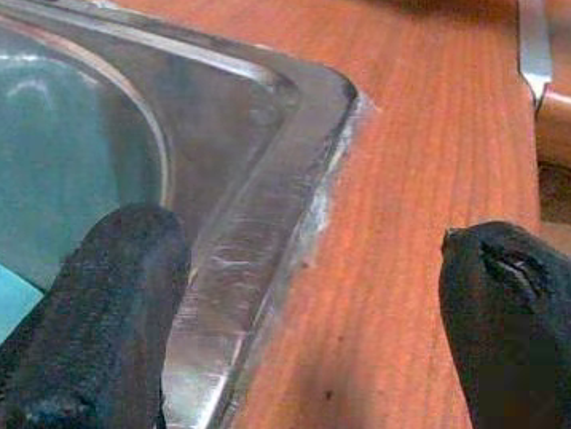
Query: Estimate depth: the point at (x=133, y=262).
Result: 8.1 cm
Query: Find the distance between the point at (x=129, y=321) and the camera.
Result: 7.2 cm
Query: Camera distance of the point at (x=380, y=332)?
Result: 15.4 cm
